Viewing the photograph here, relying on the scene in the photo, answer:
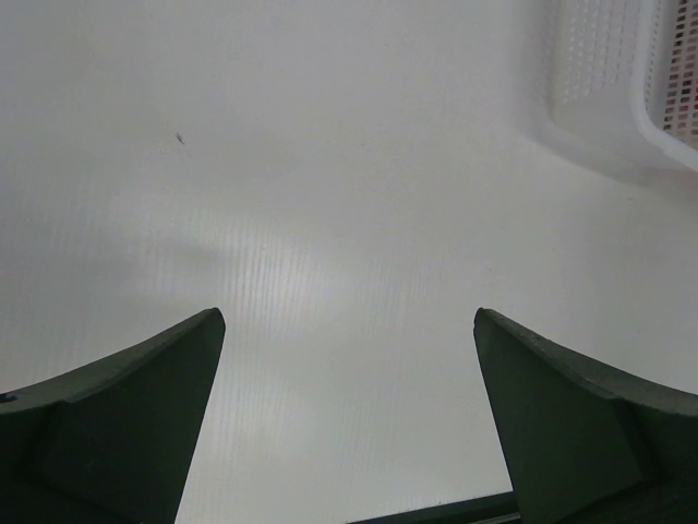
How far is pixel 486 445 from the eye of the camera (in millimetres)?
412

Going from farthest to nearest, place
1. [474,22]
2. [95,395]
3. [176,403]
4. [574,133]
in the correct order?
[574,133], [474,22], [176,403], [95,395]

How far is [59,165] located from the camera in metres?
0.241

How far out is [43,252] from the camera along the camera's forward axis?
0.240 metres

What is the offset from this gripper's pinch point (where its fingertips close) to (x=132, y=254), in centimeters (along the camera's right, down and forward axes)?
(-12.6, -2.6, 11.2)

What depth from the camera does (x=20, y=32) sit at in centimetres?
23.1

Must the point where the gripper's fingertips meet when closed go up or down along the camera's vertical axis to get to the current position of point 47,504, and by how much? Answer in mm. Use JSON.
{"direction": "down", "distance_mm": 21}

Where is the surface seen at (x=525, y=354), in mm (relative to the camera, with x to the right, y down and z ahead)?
(45, 21, 108)

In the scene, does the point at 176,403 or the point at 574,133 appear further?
the point at 574,133

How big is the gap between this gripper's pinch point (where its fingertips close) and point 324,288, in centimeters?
17.3

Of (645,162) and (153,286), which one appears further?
(645,162)

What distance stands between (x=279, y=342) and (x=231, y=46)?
0.200 meters

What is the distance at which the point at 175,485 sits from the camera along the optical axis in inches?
4.48

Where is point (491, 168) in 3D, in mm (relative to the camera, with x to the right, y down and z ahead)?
(135, -92, 397)

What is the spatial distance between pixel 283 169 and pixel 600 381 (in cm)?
25.4

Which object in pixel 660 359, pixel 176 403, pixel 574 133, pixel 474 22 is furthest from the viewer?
pixel 660 359

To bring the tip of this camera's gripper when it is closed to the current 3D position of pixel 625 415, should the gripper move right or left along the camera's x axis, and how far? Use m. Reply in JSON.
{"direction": "right", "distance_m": 0.047}

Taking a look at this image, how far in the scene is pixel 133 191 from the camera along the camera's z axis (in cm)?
25.9

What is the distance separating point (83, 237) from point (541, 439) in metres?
0.253

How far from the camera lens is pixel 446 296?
378 millimetres

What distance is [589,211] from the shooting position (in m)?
0.474

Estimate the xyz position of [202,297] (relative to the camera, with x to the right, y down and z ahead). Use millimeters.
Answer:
(-92, 18, 282)

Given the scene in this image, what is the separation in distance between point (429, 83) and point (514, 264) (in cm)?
18.6

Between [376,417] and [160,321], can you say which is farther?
[376,417]

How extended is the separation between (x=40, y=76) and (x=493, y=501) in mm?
492

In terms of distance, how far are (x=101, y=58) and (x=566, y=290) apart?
1.489 feet

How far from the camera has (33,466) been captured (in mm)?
64
